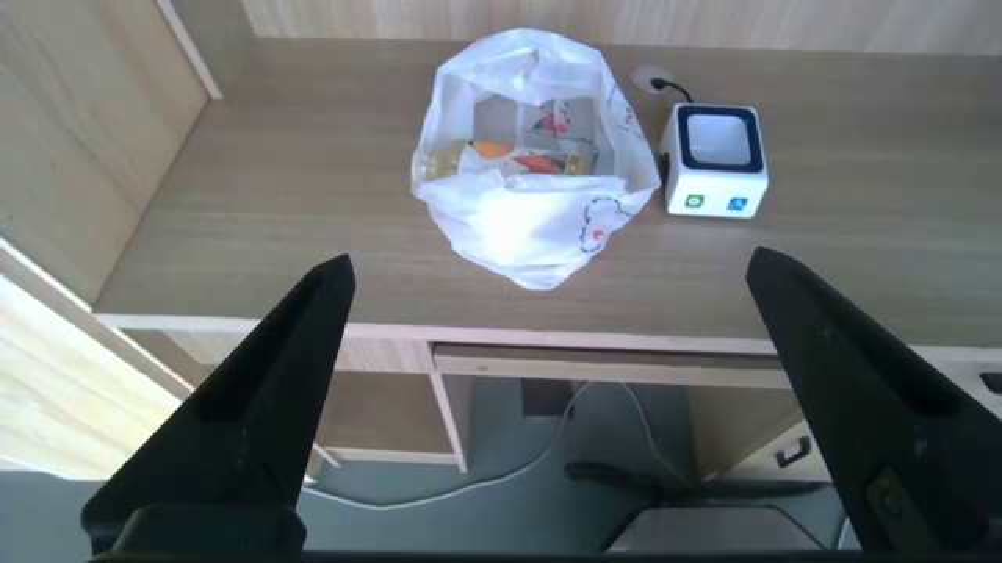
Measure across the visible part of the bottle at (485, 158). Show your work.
Physical size ~ 15.7 cm
Endpoints: (424, 161), (576, 154)
Apparent size = sqrt((576 - 424)**2 + (161 - 154)**2) = 152 px
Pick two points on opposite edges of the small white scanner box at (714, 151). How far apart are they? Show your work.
Physical size ~ 12.2 cm
Endpoints: (710, 215), (717, 106)
Apparent size = sqrt((717 - 710)**2 + (215 - 106)**2) = 109 px
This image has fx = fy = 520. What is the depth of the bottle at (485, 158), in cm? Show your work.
Distance from the camera = focal length * physical size / apparent size = 520 * 15.7 / 152 = 53.7 cm
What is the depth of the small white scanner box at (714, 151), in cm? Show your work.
Distance from the camera = focal length * physical size / apparent size = 520 * 12.2 / 109 = 58.2 cm
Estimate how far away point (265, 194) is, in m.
0.584
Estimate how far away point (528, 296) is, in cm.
50.9
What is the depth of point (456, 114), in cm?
59.3
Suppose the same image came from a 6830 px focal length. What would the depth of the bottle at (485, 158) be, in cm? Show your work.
Distance from the camera = focal length * physical size / apparent size = 6830 * 15.7 / 152 = 705.5 cm
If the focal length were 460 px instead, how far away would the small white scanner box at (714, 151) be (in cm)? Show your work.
Distance from the camera = focal length * physical size / apparent size = 460 * 12.2 / 109 = 51.5 cm
